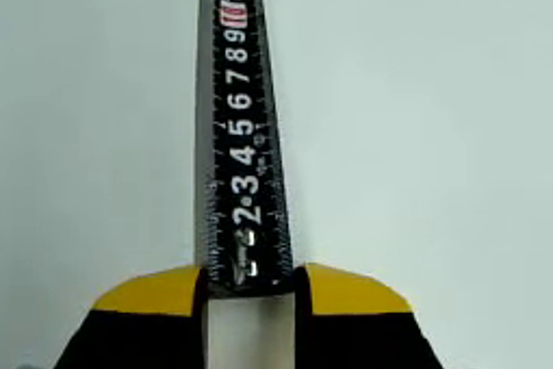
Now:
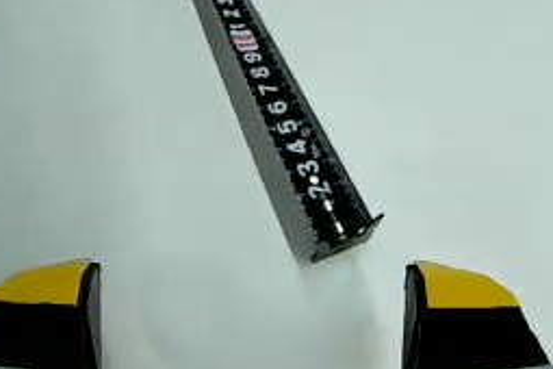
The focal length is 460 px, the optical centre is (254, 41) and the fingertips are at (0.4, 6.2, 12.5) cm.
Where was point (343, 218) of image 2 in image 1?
[261, 260]
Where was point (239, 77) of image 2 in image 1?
[209, 55]
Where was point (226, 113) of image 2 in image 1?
[187, 94]
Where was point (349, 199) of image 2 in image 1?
[277, 239]
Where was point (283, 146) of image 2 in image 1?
[224, 150]
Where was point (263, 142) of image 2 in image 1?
[206, 138]
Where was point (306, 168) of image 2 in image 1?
[243, 184]
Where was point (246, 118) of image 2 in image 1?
[202, 104]
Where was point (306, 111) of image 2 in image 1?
[270, 115]
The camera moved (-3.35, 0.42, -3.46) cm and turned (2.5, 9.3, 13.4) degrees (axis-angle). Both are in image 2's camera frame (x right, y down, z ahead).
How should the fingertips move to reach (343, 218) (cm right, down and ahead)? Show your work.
In image 1: (261, 260)
Lens distortion: significant, but it mostly cancels in the depth
Corrected for the turn = (261, 260) rotated by (-2.5, -9.3, -13.4) degrees = (240, 286)
Parallax in x = 240 − 343 = -103 px
Pixels from centre = 240 − 254 = -14 px
Depth = (focal length × move right − pixels from centre × move ahead) / parallax = (460 × (-3.35) − (-14) × (-3.46)) / (-103) = (-1541 − 48.44) / (-103) = -1589.44 / (-103) = 15.4 cm
Right of the camera ≈ 3.2 cm
Down from the camera ≈ 6.3 cm
From the fingertips = (right, down, depth) − fingertips = (3.2, 6.3, 15.4) − (0.4, 6.2, 12.5) = (2.8, 0.1, 2.9) cm
Between the fingers? no
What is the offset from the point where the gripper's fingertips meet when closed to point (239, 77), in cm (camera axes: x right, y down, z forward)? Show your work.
In image 1: (209, 55)
Lens distortion: small
Corrected for the turn = (209, 55) rotated by (-2.5, -9.3, -13.4) degrees = (139, 95)
Parallax in x = 139 − 239 = -100 px
Pixels from centre = 139 − 254 = -115 px
Depth = (focal length × move right − pixels from centre × move ahead) / parallax = (460 × (-3.35) − (-115) × (-3.46)) / (-100) = (-1541 − 397.9) / (-100) = -1938.9 / (-100) = 19.4 cm
Right of the camera = (x − centre x) × depth / focal length = (239 − 254) × 19.4 / 460 = -0.6 cm
Down from the camera = (y − centre y) × depth / focal length = (77 − 41) × 19.4 / 460 = 1.5 cm
From the fingertips = (right, down, depth) − fingertips = (-0.6, 1.5, 19.4) − (0.4, 6.2, 12.5) = (-1.0, -4.7, 6.9) cm
Between the fingers? no
